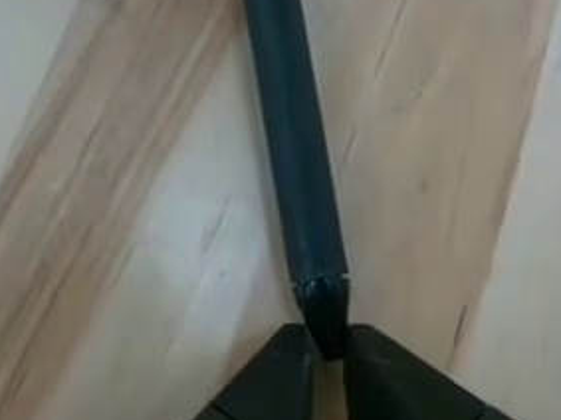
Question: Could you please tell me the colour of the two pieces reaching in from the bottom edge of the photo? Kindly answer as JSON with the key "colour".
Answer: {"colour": "black"}

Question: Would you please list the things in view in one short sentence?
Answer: A dark pen-like object, a wooden surface and two black gripper fingers are in view.

Question: the depth at the point at (486, 30), in inches? No need to be exact. Return JSON.
Answer: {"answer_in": 4}

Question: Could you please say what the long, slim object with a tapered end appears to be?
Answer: A pen or marker

Question: Estimate depth: the point at (155, 68). (in inches) No need to be exact. Return JSON.
Answer: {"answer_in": 4}

Question: Is the point at (14, 209) located more distant from the camera compared to the point at (514, 220)? Return JSON.
Answer: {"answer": false}

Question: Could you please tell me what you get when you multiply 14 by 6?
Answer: Multiplying 14 by 6 gives 84.

Question: How far is the dark pen seen at (280, 96) from where the picture was taken, in inches? No need to be exact. Return JSON.
Answer: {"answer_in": 4}

